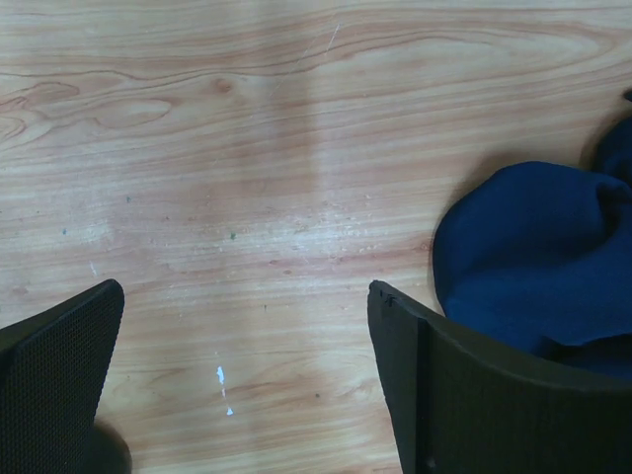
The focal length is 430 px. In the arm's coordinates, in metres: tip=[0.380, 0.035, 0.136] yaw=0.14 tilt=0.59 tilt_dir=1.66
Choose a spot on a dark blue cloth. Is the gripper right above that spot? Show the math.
Dark blue cloth: at (560, 239)
Where the gripper would land: (246, 214)
Error right in the image ≈ 0.169 m
Error up in the image ≈ -0.006 m
Image right, in the arm's axes = (cos(yaw), sin(yaw)) = (cos(0.14), sin(0.14)) = (0.990, 0.140)
Image up, in the arm's axes = (-sin(yaw), cos(yaw)) = (-0.140, 0.990)
Move = error right · image right + error up · image up = 0.169 · (0.990, 0.140) + (-0.006) · (-0.140, 0.990) = (0.168, 0.018) m
New position = tip + move = (0.380, 0.035) + (0.168, 0.018) = (0.548, 0.053) m
Length of the move = √(0.168² + 0.018²) = 0.169 m
Lined up (within 0.02 m)? 0.169 ≥ 0.02, so no
